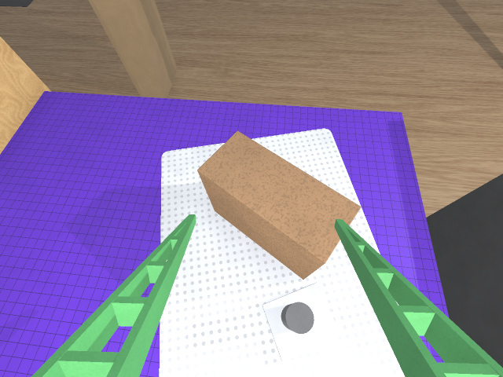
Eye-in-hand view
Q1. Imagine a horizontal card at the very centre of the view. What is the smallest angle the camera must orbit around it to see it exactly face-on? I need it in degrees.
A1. 27

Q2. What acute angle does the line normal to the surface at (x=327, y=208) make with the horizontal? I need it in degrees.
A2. 90

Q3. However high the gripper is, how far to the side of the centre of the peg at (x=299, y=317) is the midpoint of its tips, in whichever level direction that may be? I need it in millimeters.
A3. 68

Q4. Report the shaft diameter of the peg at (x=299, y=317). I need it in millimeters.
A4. 28

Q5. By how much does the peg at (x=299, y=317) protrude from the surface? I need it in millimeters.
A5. 55

